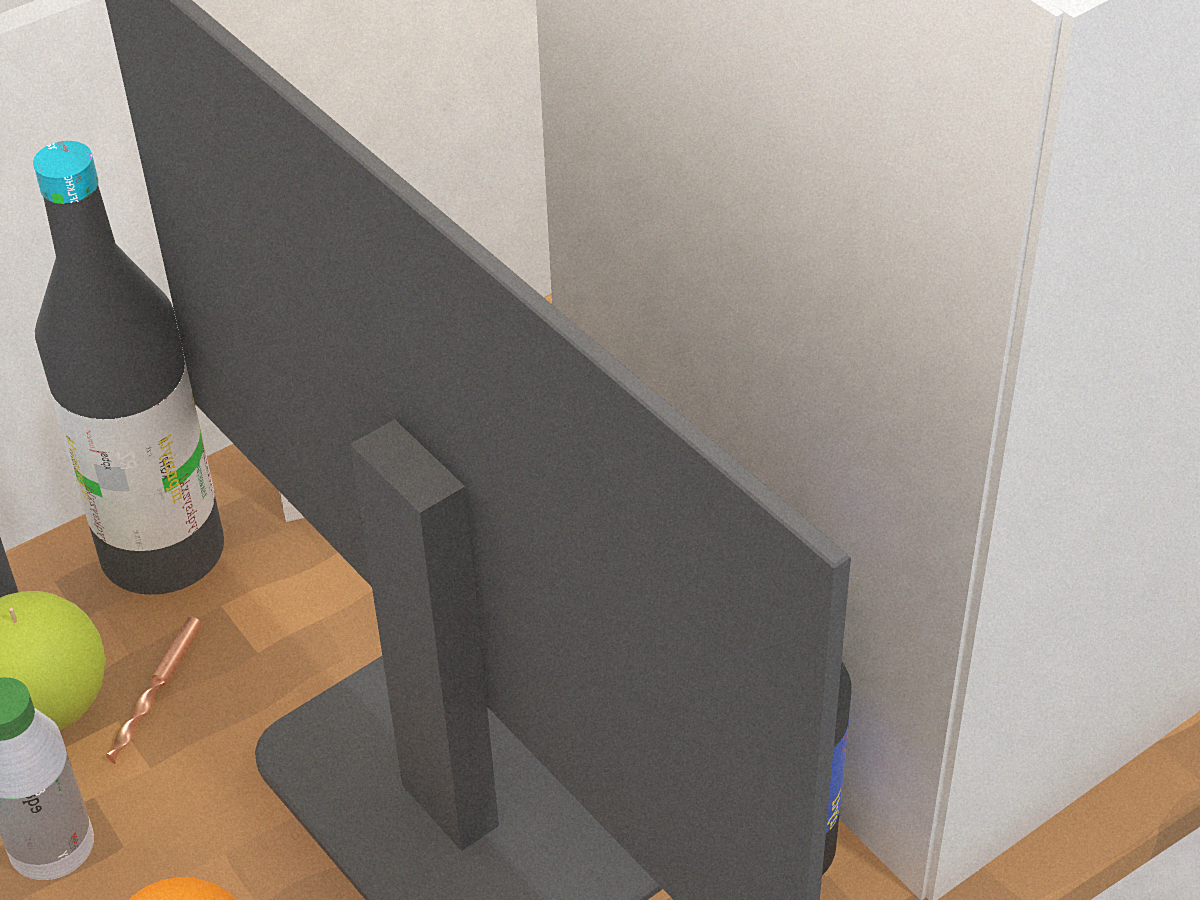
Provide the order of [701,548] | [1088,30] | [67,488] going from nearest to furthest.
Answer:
[1088,30] < [701,548] < [67,488]

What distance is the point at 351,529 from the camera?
3.764 ft

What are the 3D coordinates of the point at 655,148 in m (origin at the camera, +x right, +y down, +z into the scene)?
(0.026, -0.140, 1.019)

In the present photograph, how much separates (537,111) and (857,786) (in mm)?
670

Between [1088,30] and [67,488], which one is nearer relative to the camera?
[1088,30]

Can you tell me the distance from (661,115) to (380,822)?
42.5 centimetres

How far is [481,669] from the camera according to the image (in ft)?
3.551

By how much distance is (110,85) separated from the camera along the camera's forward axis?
140.0 cm

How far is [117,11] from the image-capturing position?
3.467ft

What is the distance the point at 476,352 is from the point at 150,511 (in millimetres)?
415

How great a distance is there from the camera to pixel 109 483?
4.078 feet

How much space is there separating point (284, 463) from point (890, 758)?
35.8cm

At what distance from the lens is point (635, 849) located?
103.8cm

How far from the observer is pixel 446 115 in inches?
62.43

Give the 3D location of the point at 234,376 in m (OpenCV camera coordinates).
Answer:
(-0.196, -0.040, 1.182)

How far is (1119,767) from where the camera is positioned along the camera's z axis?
121.0 centimetres

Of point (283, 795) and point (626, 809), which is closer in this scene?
point (626, 809)
